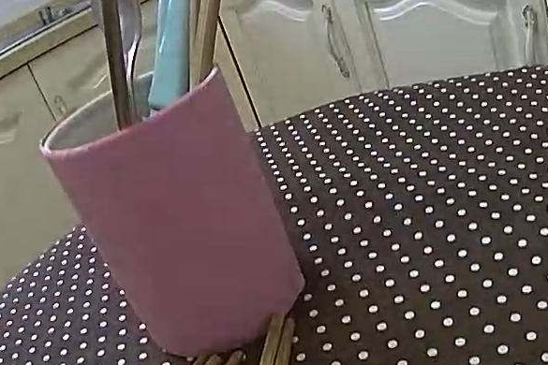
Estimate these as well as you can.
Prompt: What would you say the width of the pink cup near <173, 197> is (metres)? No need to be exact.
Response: About 0.07 m.

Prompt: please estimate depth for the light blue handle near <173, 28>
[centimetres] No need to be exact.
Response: About 21 cm.

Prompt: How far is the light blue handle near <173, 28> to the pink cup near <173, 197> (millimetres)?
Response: About 66 mm.

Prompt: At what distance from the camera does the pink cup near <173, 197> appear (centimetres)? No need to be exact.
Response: About 20 cm.

